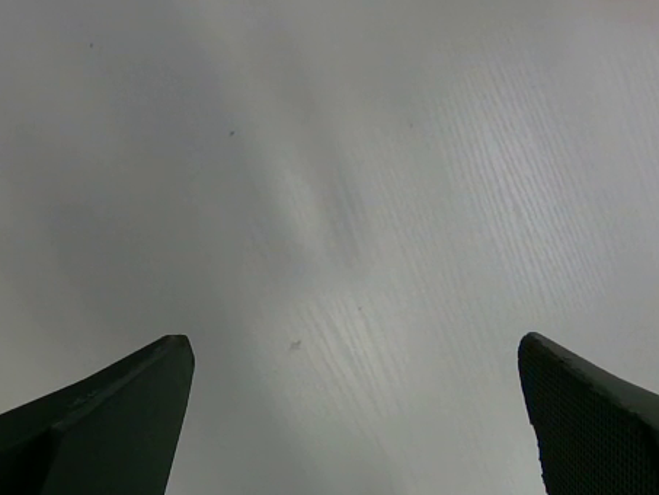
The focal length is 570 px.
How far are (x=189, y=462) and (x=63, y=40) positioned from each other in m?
0.206

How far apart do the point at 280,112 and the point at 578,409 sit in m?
0.202

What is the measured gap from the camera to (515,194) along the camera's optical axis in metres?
0.291

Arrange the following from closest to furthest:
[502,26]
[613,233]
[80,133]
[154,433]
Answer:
[154,433] → [80,133] → [502,26] → [613,233]

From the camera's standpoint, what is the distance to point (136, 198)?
26.6 cm

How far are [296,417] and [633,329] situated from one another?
19.4 cm

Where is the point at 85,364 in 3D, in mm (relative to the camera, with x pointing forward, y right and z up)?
(272, -117, -56)

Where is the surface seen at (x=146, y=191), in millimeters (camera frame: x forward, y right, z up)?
(266, -84, 26)

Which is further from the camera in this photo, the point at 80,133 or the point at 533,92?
the point at 533,92

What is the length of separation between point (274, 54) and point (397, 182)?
0.083 m

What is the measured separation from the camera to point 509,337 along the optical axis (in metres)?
0.300

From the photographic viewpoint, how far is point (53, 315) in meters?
0.267

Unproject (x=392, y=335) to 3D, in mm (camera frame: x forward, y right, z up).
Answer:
(291, 32, -45)

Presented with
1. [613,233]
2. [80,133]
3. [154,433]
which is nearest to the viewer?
[154,433]

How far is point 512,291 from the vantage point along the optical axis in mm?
298

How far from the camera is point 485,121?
0.284 metres

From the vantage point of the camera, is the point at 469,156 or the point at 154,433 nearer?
the point at 154,433

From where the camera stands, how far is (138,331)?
0.273m

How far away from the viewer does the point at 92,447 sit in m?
0.095

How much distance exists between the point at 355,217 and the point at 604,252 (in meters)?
0.139

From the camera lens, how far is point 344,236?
0.923 feet

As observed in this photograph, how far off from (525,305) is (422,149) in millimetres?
100
